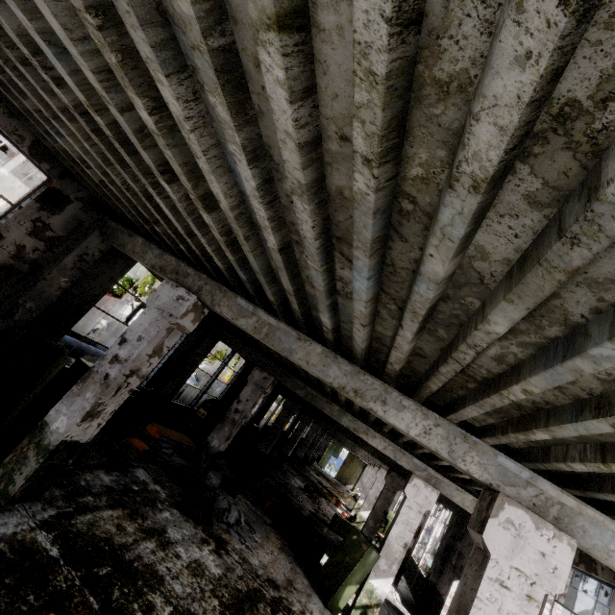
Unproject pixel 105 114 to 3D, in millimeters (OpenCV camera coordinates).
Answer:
(-2084, -1985, 3168)

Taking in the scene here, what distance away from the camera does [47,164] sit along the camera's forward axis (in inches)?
220

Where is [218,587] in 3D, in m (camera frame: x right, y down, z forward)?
(-1.66, 5.25, 5.76)

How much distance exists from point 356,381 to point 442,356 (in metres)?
1.56

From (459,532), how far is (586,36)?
16.6 m

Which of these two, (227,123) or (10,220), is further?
(10,220)

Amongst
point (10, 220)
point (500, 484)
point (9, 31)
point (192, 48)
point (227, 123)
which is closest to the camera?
point (192, 48)

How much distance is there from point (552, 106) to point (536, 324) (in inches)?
57.2

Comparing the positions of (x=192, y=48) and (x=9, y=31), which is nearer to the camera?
(x=192, y=48)

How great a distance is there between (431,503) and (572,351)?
28.4 feet

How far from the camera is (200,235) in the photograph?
4406 millimetres

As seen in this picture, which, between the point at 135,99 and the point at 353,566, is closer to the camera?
the point at 135,99

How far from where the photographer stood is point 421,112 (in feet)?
4.68

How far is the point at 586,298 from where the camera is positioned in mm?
1710

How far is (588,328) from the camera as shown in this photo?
1.82 meters

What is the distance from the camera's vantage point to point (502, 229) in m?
1.67

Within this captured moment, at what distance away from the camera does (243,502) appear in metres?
10.7

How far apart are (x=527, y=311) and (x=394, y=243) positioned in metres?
0.95

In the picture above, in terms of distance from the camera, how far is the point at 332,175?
6.88ft

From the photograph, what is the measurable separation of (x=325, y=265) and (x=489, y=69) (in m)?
2.08

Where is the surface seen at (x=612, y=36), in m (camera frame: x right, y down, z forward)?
(0.92, -0.82, 0.93)

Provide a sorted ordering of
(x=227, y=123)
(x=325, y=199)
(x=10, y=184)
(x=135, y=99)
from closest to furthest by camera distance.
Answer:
(x=227, y=123)
(x=325, y=199)
(x=135, y=99)
(x=10, y=184)

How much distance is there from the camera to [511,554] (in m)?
3.39
